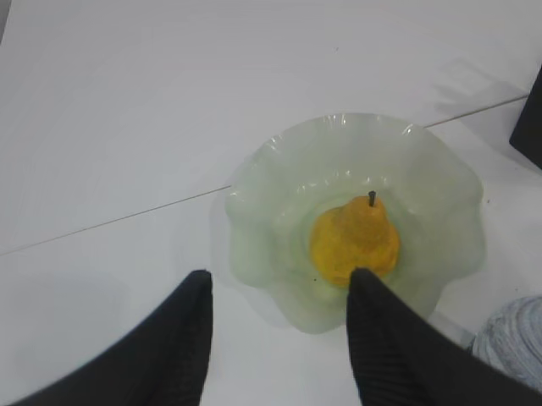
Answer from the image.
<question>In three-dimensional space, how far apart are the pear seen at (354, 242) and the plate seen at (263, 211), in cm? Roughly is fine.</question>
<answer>They're about 11 cm apart.</answer>
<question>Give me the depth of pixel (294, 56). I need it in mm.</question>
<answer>Somewhere near 580 mm.</answer>
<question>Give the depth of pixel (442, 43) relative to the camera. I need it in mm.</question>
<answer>Roughly 539 mm from the viewpoint.</answer>
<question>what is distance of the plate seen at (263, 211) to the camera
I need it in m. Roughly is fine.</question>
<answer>Approximately 0.41 m.</answer>
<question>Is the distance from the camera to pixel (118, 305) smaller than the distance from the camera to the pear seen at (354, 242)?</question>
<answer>No.</answer>
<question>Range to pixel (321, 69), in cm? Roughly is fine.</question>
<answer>The depth is 55 cm.</answer>
